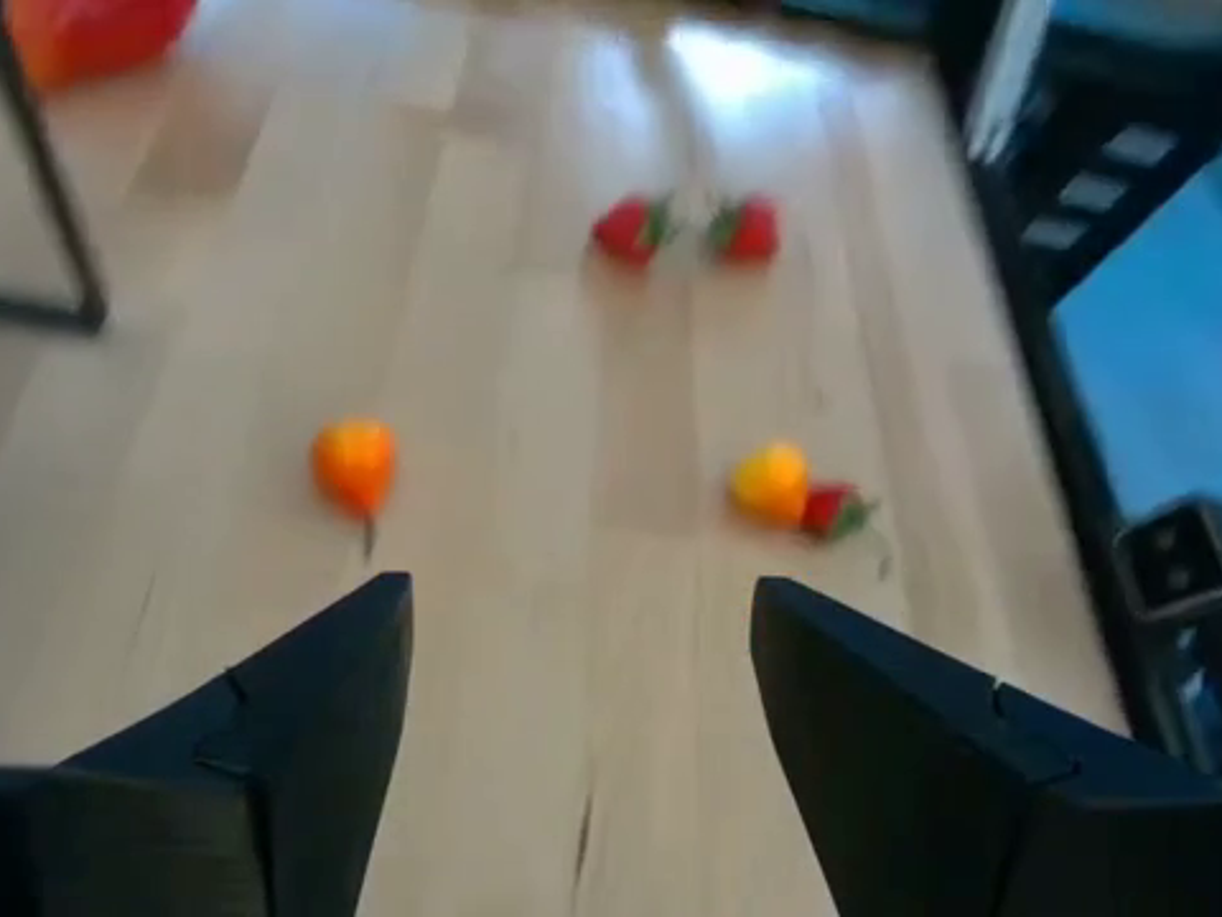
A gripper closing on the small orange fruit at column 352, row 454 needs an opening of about 1.2 in.
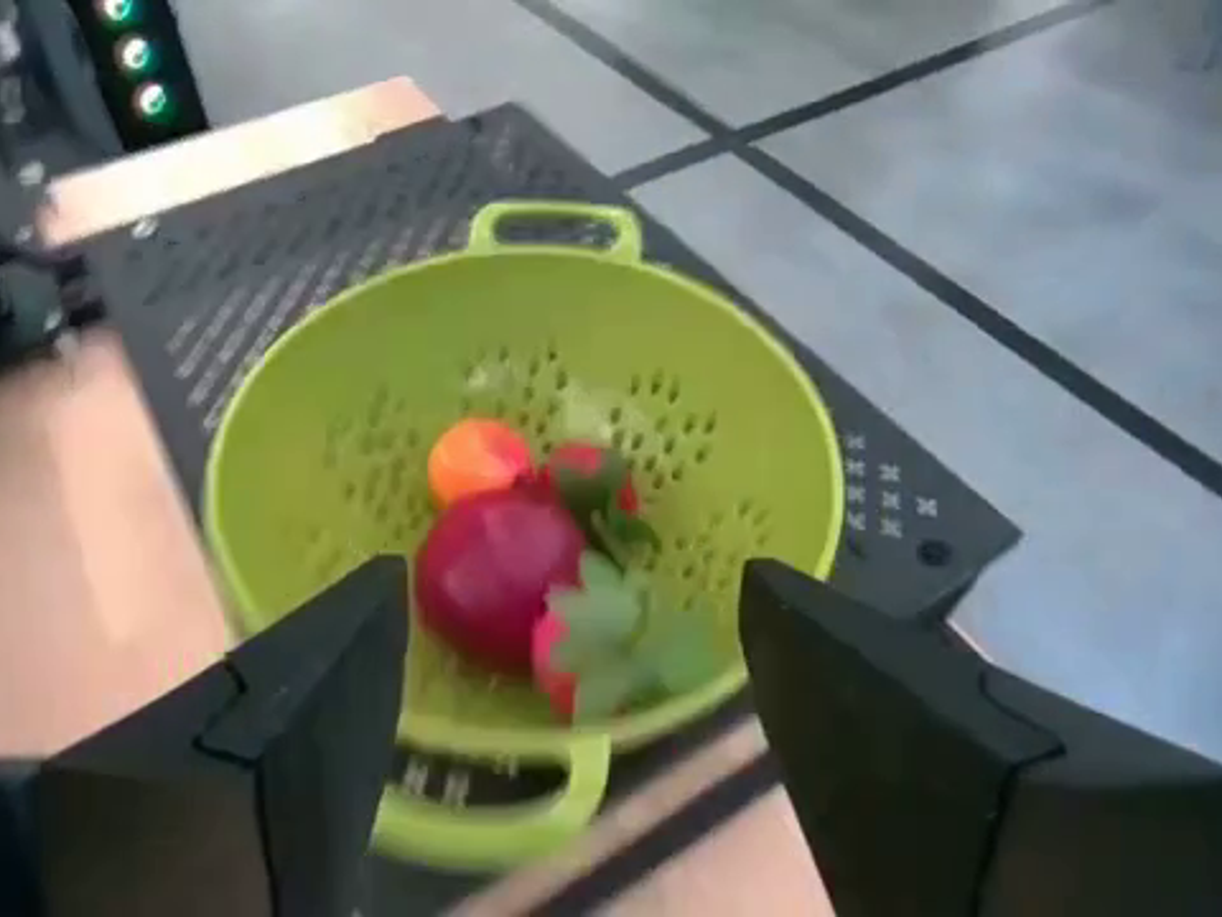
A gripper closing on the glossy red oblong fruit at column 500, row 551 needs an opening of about 1.4 in.
